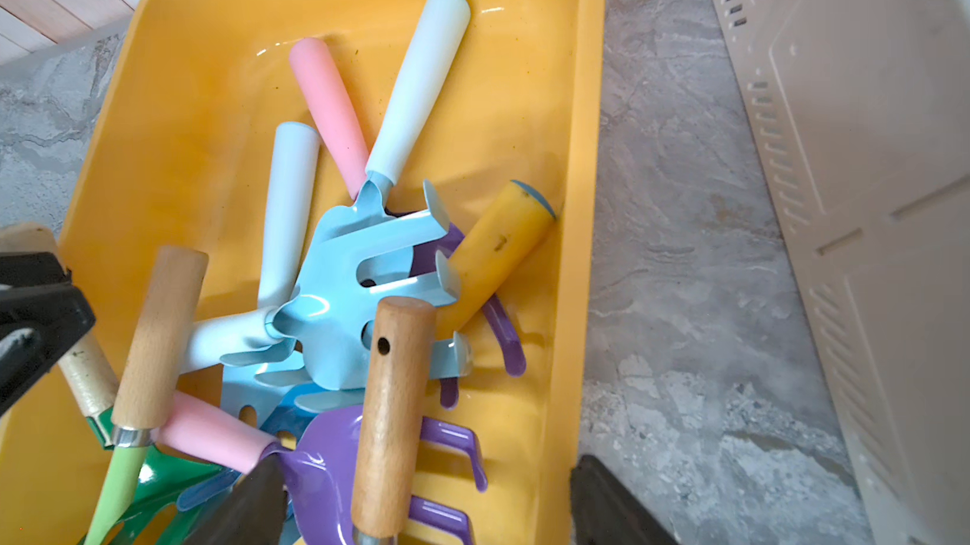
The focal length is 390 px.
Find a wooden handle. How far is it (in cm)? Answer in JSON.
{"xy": [384, 376], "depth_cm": 11.9}
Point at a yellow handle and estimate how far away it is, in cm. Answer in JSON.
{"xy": [518, 219], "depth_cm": 15.7}
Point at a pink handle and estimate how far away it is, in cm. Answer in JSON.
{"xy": [200, 430], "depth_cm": 16.8}
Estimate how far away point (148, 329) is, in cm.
16.7
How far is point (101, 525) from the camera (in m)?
0.161
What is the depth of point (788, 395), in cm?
14.4
